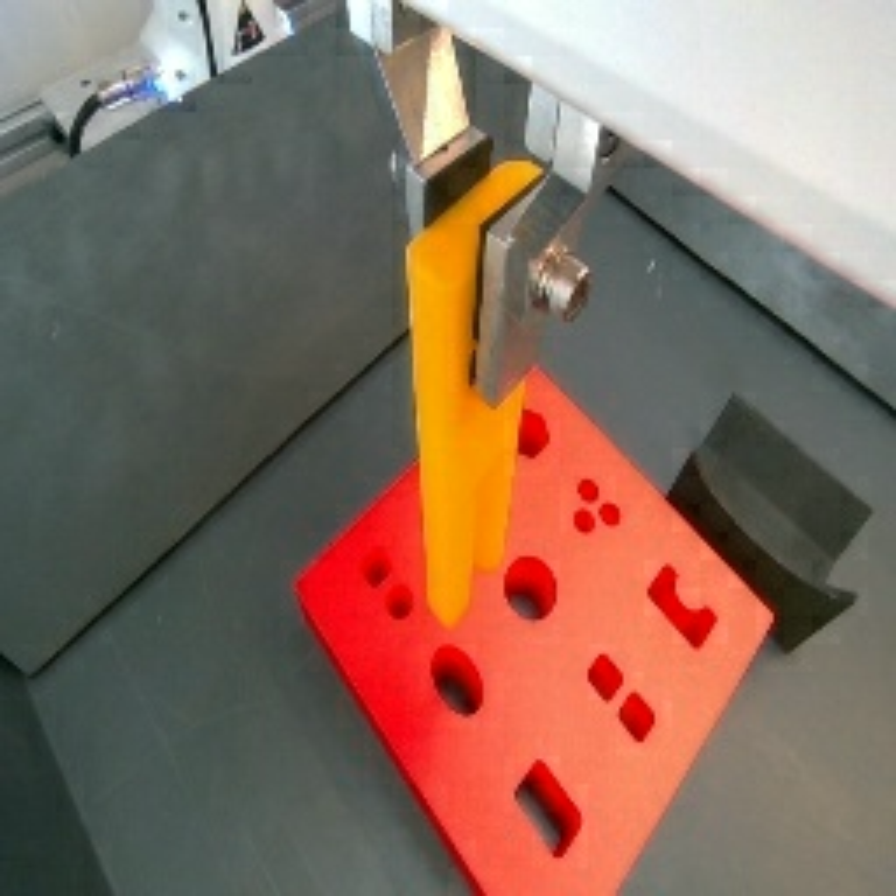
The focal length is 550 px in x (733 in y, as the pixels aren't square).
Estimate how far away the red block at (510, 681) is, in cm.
33.7
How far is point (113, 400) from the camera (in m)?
0.39
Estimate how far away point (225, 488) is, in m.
0.44
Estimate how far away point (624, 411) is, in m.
0.49
